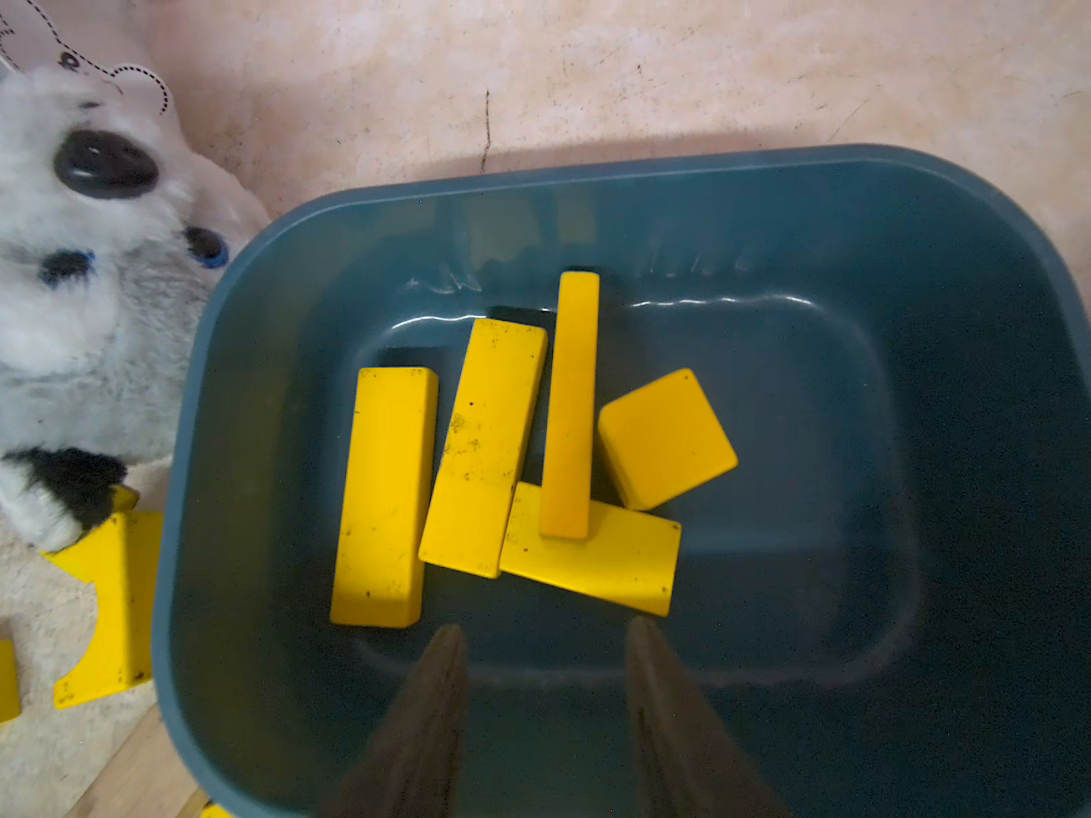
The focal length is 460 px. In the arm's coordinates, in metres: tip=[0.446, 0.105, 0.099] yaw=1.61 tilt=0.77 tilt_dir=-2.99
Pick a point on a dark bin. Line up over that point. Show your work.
Dark bin: at (1051, 298)
Where the gripper would land: (565, 616)
Gap right in the picture ≈ 0.130 m
Gap up in the picture ≈ 0.080 m
Picture right, in the arm's axes = (cos(yaw), sin(yaw)) = (cos(1.61), sin(1.61)) = (-0.039, 0.999)
Picture up, in the arm's axes = (-sin(yaw), cos(yaw)) = (-0.999, -0.039)
Move = gap right × picture right + gap up × picture up = 0.130 × (-0.039, 0.999) + 0.080 × (-0.999, -0.039) = (-0.085, 0.127) m
Target = tip + move = (0.446, 0.105) + (-0.085, 0.127) = (0.361, 0.232) m
Length of the move = √((-0.085)² + 0.127²) = 0.153 m
Lined up before moving (within 0.02 m)? 0.153 ≥ 0.02, so no
